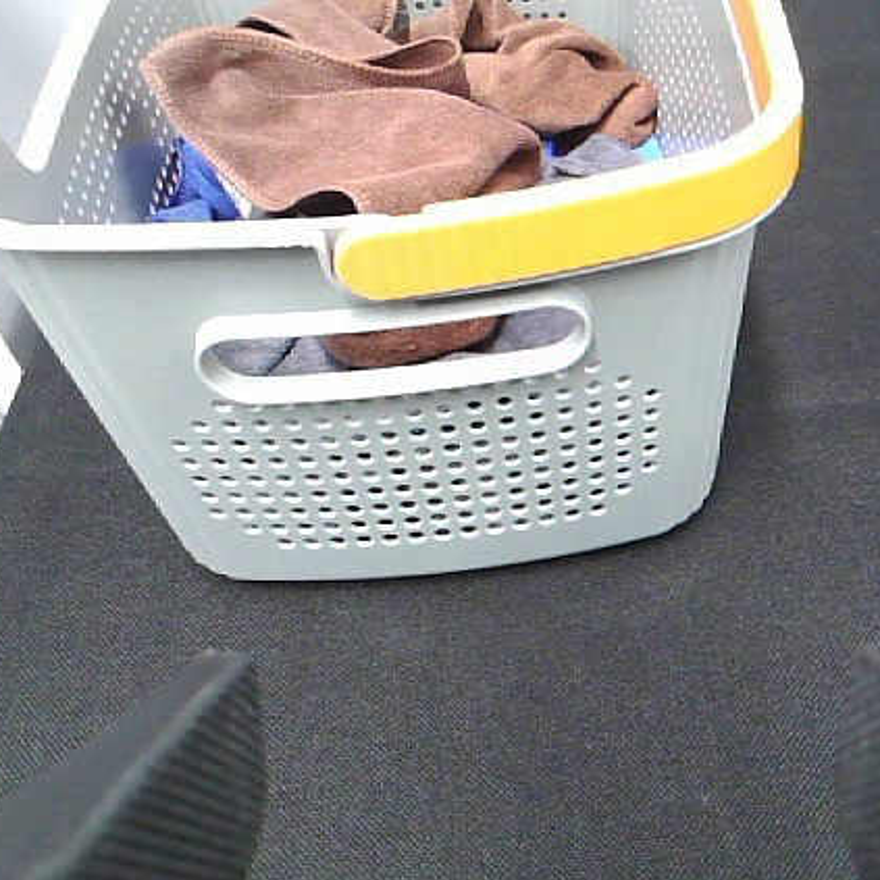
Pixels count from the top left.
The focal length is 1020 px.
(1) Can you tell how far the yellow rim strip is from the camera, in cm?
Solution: Approx. 28.0 cm.
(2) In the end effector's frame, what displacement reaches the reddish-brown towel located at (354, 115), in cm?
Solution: 7.8 cm to the left / 5.1 cm up / 36.8 cm forward.
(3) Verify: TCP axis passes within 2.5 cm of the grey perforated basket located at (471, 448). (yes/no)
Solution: No.
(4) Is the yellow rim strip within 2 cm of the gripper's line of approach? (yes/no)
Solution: No.
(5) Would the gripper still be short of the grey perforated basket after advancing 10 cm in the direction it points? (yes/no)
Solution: Yes.
